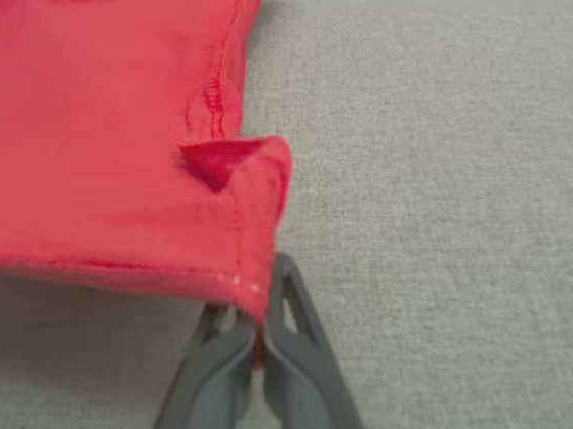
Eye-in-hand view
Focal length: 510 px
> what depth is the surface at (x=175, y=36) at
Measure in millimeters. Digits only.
266
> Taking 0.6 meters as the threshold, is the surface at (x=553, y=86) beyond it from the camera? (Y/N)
N
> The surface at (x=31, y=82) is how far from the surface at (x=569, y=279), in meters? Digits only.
0.237
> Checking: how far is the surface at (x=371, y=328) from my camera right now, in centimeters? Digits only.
15.4
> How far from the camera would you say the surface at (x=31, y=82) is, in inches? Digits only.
9.1
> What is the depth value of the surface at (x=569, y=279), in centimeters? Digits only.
16.7
